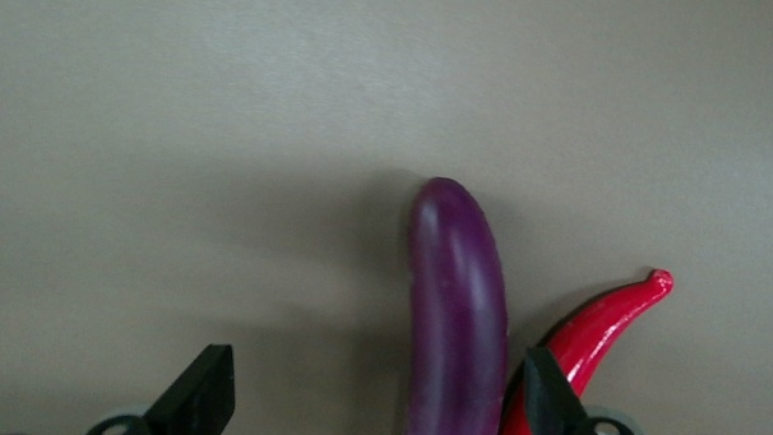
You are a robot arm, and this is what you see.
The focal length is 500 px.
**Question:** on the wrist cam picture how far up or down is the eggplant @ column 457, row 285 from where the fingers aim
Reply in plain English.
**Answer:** Relative to where the jaws point in the wrist view, the eggplant @ column 457, row 285 is 1.4 cm up.

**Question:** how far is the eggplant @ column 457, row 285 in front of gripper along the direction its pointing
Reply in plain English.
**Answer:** Along the gripper's pointing direction, the eggplant @ column 457, row 285 lies ahead of the fingertips by 3.2 cm.

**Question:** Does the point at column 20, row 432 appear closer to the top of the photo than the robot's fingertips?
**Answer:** No.

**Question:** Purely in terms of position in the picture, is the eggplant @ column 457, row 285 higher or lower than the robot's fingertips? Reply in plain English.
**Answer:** In the picture, the eggplant @ column 457, row 285 appears higher than the robot's fingertips.

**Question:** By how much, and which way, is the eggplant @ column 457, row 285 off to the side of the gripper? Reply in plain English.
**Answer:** Seen from the wrist camera, the eggplant @ column 457, row 285 is offset from the fingertips by 2.8 cm right.

